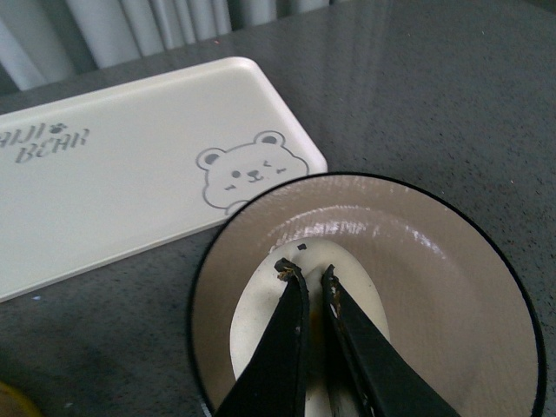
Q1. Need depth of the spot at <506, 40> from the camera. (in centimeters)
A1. 49.2 cm

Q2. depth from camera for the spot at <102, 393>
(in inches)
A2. 9.2 in

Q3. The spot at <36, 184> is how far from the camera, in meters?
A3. 0.364 m

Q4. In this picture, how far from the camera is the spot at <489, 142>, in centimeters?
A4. 36.5 cm

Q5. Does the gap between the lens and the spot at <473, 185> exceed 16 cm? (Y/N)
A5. Y

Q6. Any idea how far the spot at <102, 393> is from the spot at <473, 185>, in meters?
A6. 0.355 m

